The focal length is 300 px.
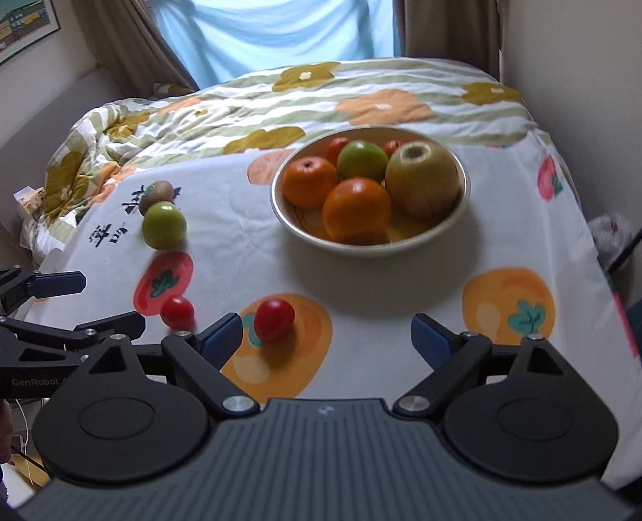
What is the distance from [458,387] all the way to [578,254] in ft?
0.679

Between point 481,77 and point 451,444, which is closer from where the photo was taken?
point 451,444

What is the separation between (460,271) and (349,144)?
165mm

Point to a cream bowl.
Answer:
(407, 235)

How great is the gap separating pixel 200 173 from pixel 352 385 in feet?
1.203

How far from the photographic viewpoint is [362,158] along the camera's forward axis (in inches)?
11.01

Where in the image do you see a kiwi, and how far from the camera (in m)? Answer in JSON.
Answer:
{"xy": [156, 191], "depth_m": 0.345}

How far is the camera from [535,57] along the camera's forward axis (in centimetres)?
73.6

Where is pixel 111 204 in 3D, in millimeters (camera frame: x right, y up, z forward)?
(-372, 76, 422)

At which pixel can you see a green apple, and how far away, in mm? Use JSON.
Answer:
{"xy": [163, 224], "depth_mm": 290}

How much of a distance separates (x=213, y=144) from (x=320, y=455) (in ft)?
3.216

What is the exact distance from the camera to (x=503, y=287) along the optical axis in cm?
21.9

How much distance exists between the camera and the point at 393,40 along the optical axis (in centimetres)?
124.7

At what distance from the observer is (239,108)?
1018mm

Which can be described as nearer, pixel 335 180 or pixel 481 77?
pixel 335 180

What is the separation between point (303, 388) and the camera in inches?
7.86

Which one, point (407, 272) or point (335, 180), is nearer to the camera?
point (407, 272)

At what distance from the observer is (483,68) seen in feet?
3.624

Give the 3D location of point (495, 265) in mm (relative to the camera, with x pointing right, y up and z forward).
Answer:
(151, -16, 234)

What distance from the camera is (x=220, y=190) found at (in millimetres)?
371
